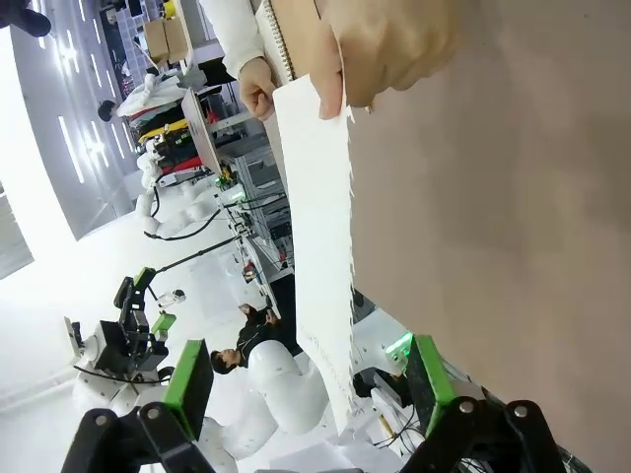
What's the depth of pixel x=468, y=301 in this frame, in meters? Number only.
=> 0.368
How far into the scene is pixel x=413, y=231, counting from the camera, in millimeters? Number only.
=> 417
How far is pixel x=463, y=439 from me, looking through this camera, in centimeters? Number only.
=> 7.7
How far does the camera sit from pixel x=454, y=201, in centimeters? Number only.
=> 32.6
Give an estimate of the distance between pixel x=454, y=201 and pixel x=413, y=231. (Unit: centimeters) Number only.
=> 9.6
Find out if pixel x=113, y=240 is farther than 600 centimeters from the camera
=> no
